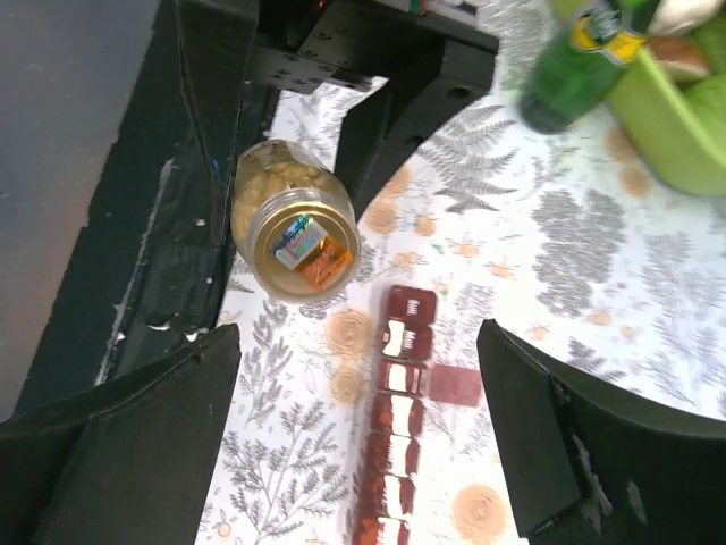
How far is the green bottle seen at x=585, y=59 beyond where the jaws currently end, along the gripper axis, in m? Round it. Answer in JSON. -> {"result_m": 0.26}
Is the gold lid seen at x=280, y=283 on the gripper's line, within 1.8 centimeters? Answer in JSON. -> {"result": false}
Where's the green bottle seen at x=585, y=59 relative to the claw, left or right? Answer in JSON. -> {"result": "right"}
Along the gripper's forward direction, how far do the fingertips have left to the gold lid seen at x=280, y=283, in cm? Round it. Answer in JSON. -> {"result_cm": 2}
